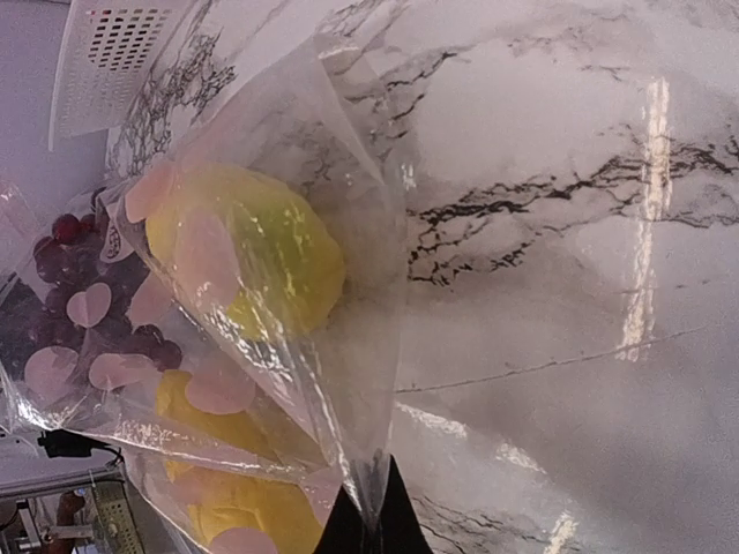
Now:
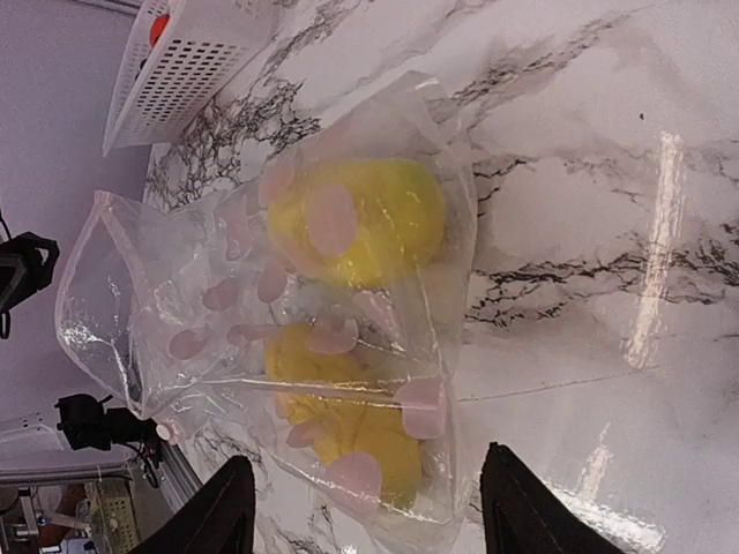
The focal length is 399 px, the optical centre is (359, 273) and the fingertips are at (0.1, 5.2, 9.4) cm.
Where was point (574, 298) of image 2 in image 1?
[543, 233]
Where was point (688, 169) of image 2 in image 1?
[692, 26]
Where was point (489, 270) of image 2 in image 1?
[419, 208]
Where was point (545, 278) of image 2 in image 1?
[497, 209]
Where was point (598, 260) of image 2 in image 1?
[574, 172]
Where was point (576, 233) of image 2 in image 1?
[536, 138]
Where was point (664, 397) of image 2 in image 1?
[697, 381]
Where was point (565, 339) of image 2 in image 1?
[534, 298]
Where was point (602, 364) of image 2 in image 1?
[595, 333]
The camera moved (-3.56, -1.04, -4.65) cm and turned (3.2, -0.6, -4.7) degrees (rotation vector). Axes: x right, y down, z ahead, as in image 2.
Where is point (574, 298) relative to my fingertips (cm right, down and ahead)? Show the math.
Match in image 1: (543, 233)
Lens distortion: too large to triangulate
Depth ≈ 13.9 cm
Right of the camera ≈ 8.3 cm
Down from the camera ≈ 1.0 cm
From the fingertips = (right, down, depth) − fingertips = (8.3, 1.0, 13.9) − (0.1, 5.2, 9.4) = (8.2, -4.2, 4.5) cm
If I closed now, would that point be between the fingertips? no
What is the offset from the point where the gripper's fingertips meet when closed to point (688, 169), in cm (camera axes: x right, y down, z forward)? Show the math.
Match in image 1: (692, 26)
Lens distortion: too large to triangulate
Depth ≈ 10.6 cm
Right of the camera ≈ 11.9 cm
Down from the camera ≈ -3.8 cm
From the fingertips = (right, down, depth) − fingertips = (11.9, -3.8, 10.6) − (0.1, 5.2, 9.4) = (11.8, -9.0, 1.2) cm
If I closed now, would that point be between the fingertips? no
